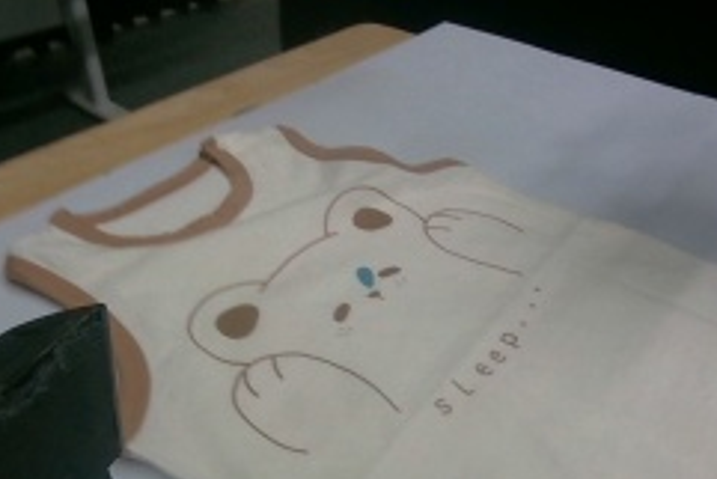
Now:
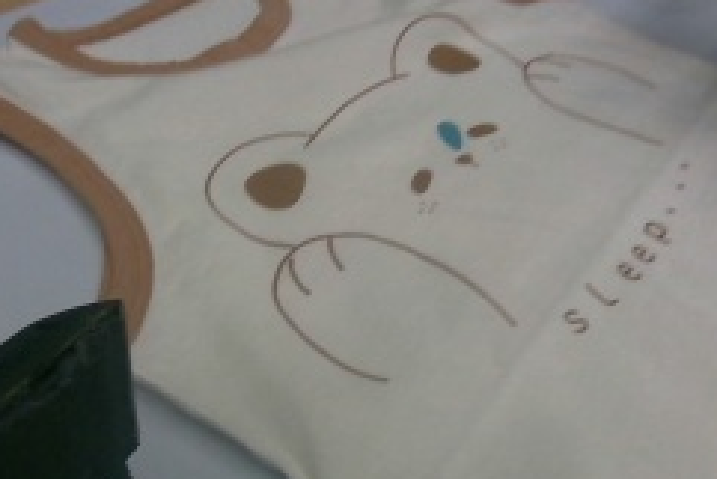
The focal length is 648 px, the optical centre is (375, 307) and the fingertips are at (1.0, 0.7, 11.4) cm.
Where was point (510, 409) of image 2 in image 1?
[391, 467]
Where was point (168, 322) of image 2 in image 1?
[160, 420]
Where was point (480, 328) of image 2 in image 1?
[374, 414]
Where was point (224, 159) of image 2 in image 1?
[201, 304]
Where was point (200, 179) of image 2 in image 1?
[184, 320]
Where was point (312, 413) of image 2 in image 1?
[255, 475]
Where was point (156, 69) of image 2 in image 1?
[154, 240]
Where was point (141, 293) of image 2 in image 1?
[141, 402]
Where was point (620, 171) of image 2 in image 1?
[487, 296]
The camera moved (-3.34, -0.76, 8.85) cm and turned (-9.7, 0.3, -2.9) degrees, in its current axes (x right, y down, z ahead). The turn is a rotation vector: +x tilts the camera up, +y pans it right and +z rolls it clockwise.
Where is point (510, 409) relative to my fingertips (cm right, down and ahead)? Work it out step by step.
Same point in image 1: (391, 467)
Lens distortion: small
With the camera's turn undone = (391, 467) rotated by (9.7, -0.3, 2.9) degrees = (382, 355)
Parallax in x = 382 - 510 = -128 px
Pixels from centre = 382 - 375 = 7 px
Depth = (focal length * move right - pixels from centre * move ahead) / parallax = (648 * (-3.34) - 7 * 8.85) / (-128) = (-2164.32 - 61.95) / (-128) = -2226.27 / (-128) = 17.4 cm
Right of the camera = (x - centre x) * depth / focal length = (510 - 375) * 17.4 / 648 = 3.6 cm
Down from the camera = (y - centre y) * depth / focal length = (409 - 307) * 17.4 / 648 = 2.7 cm
Offset = (right, down, depth) - fingertips = (3.6, 2.7, 17.4) - (1.0, 0.7, 11.4) = (2.6, 2.0, 6.0) cm
Would closing now pinch that exact spot? no
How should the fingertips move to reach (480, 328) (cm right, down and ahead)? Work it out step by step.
Same point in image 1: (374, 414)
Lens distortion: small
With the camera's turn undone = (374, 414) rotated by (9.7, -0.3, 2.9) degrees = (368, 303)
Parallax in x = 368 - 480 = -112 px
Pixels from centre = 368 - 375 = -7 px
Depth = (focal length * move right - pixels from centre * move ahead) / parallax = (648 * (-3.34) - (-7) * 8.85) / (-112) = (-2164.32 - (-61.95)) / (-112) = -2102.37 / (-112) = 18.8 cm
Right of the camera = (x - centre x) * depth / focal length = (480 - 375) * 18.8 / 648 = 3.0 cm
Down from the camera = (y - centre y) * depth / focal length = (328 - 307) * 18.8 / 648 = 0.6 cm
Offset = (right, down, depth) - fingertips = (3.0, 0.6, 18.8) - (1.0, 0.7, 11.4) = (2.0, -0.1, 7.4) cm
Would closing now pinch that exact spot? no
